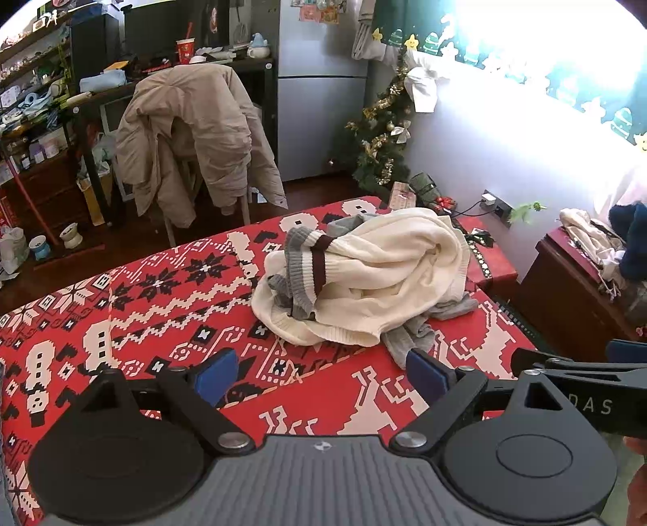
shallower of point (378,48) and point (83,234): Point (378,48).
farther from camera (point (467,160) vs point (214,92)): Point (467,160).
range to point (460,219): 1.06 metres.
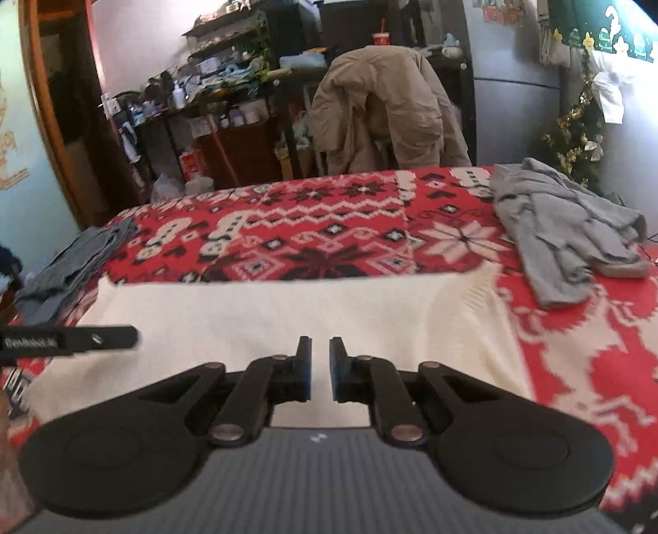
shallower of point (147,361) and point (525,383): Point (525,383).
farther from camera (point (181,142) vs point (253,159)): Point (181,142).
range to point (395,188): 0.43 metres.
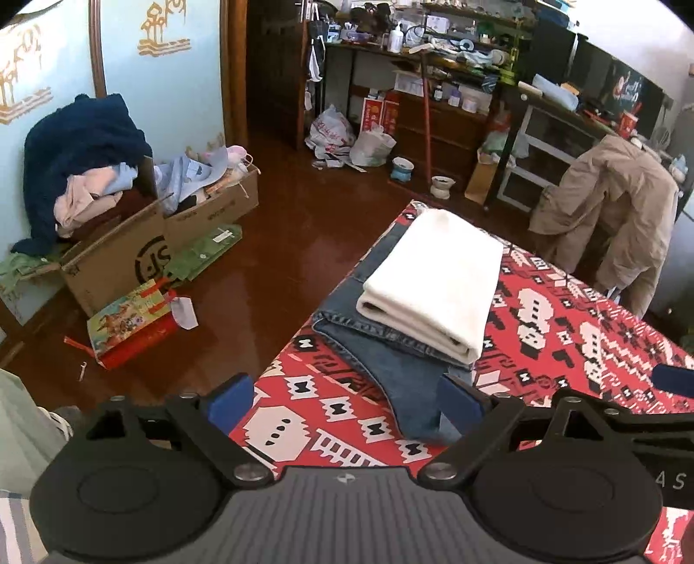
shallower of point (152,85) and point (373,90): Point (152,85).
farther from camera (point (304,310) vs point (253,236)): Point (253,236).
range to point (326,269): 1.25 metres.
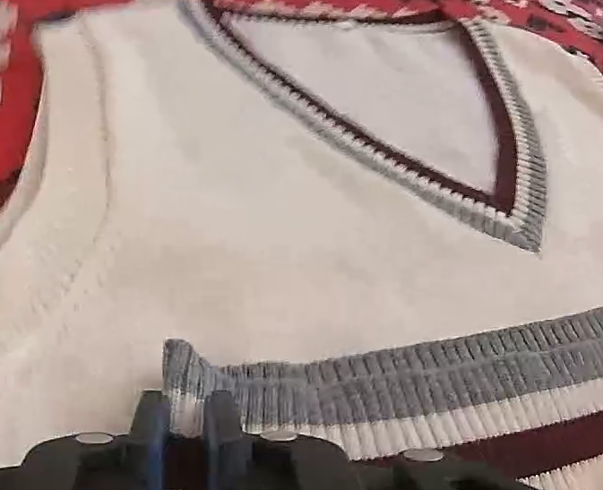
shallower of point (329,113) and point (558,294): Point (558,294).
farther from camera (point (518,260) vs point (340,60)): Point (340,60).
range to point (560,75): 0.40 metres.
